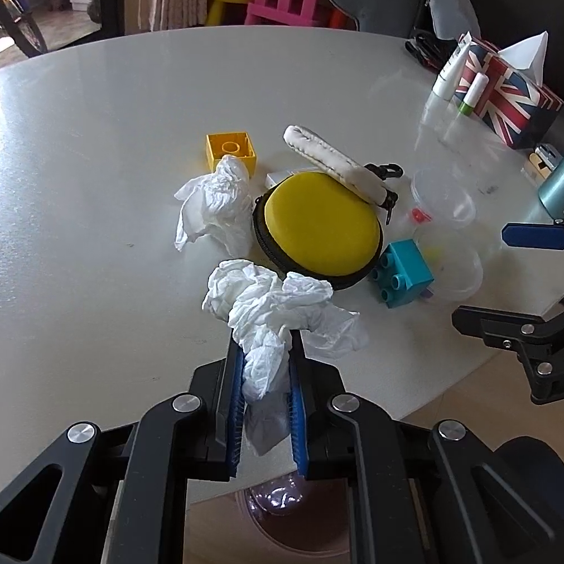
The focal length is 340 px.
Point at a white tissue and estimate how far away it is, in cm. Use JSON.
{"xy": [216, 209], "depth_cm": 20.0}
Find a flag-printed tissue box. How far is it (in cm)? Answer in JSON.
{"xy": [520, 111], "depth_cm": 34.0}
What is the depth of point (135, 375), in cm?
16.7
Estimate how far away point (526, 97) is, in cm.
32.2
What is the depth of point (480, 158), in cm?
34.2
